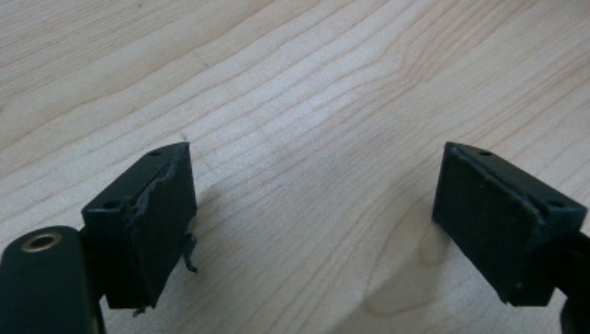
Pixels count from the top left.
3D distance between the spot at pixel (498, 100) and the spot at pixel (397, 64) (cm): 3.9
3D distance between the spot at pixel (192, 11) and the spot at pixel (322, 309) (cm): 12.7
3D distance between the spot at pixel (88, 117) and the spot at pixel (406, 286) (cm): 11.8
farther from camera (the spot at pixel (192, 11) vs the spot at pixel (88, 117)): spot at pixel (192, 11)
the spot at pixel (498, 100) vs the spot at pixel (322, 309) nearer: spot at pixel (322, 309)
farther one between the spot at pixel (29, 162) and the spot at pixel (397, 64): spot at pixel (397, 64)
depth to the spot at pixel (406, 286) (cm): 9.2
